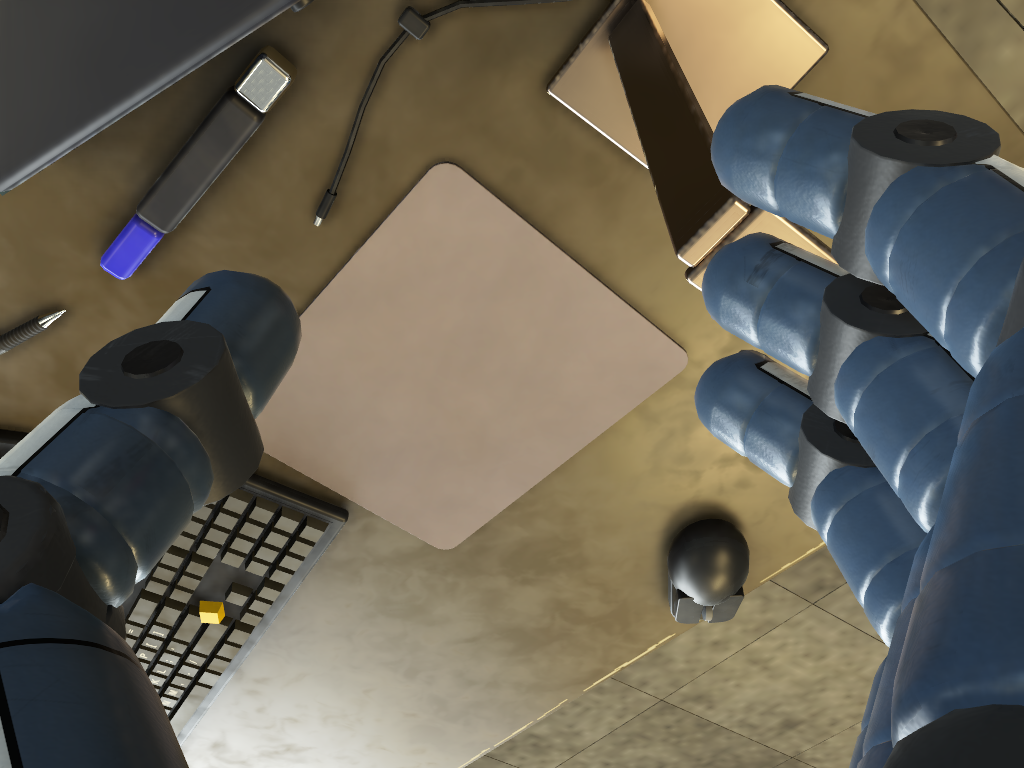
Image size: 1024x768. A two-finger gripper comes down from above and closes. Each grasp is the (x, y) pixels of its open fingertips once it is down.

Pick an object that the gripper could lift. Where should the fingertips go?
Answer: [[156, 140], [229, 196]]

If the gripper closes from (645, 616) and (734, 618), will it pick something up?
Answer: No

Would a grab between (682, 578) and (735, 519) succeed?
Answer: No

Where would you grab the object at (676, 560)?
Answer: [[652, 579], [757, 571]]

